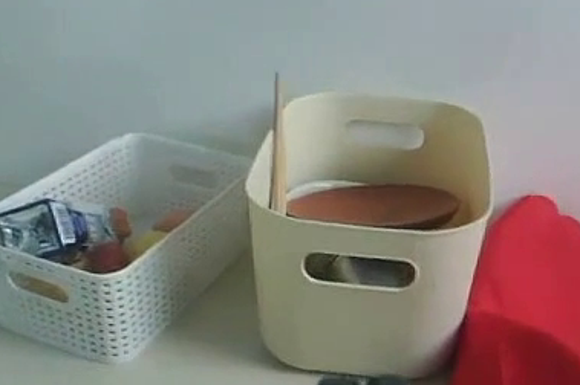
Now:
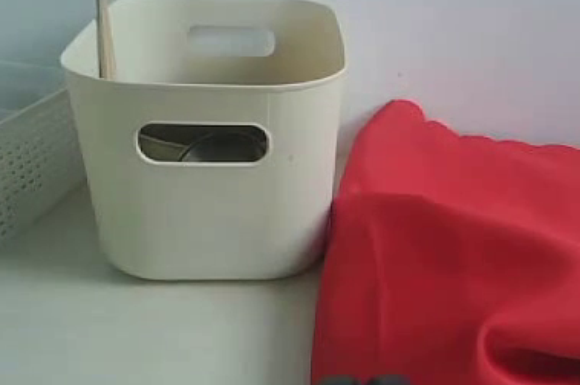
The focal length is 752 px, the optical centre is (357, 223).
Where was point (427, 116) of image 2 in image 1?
[561, 211]
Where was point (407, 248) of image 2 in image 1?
[533, 382]
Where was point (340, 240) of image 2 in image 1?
[471, 358]
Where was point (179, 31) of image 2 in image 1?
[338, 124]
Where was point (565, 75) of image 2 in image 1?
out of view
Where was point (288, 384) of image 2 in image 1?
out of view
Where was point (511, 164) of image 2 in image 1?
out of view
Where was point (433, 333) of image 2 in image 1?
out of view
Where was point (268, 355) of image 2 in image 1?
out of view
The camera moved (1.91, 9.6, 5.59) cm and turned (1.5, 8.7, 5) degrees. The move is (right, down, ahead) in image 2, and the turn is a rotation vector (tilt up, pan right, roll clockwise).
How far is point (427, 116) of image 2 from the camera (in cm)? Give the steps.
In image 1: (561, 211)
Lens distortion: small
Without the rotation = (561, 211) rotated by (-1.5, -8.7, -5) degrees = (442, 218)
Shift in y = 218 − 116 = 102 px
Pixels from centre = 218 − 223 = -5 px
Depth = (focal length × move down − pixels from centre × move ahead) / shift = (752 × 9.6 − (-5) × 5.59) / 102 = (7219.2 − (-27.95)) / 102 = 7247.15 / 102 = 71.1 cm
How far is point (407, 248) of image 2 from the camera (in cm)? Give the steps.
In image 1: (533, 382)
Lens distortion: small
Without the rotation = (533, 382) rotated by (-1.5, -8.7, -5) degrees = (430, 388)
Shift in y = 388 − 248 = 140 px
Pixels from centre = 388 − 223 = 165 px
Depth = (focal length × move down − pixels from centre × move ahead) / shift = (752 × 9.6 − 165 × 5.59) / 140 = (7219.2 − 922.35) / 140 = 6296.85 / 140 = 45.0 cm
